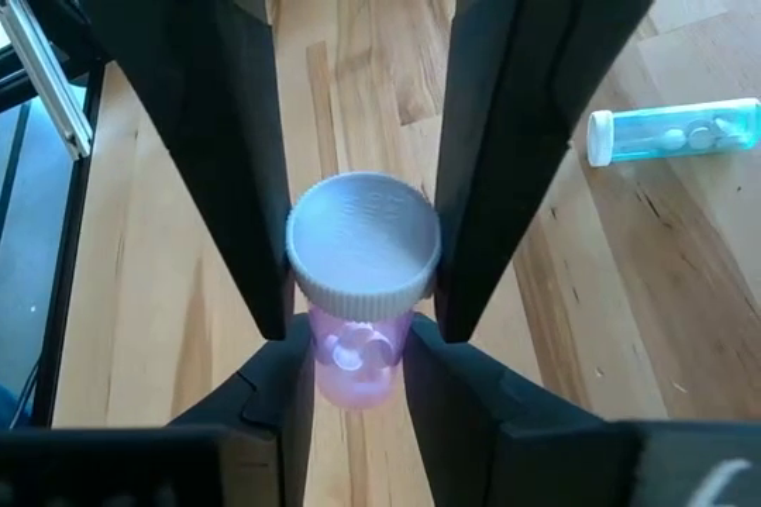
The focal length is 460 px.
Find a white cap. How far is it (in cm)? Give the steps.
Location: (361, 230)
Opposite edges: (286, 246), (440, 246)
Size in the image = 440 - 286 = 154 px
Physical size ≈ 2.4 cm
Distance = focal length · physical size / size in the image = 460 · 2.4 / 154 = 7.2 cm
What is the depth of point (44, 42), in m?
0.383
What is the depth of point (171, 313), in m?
0.307
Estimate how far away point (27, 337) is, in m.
1.574
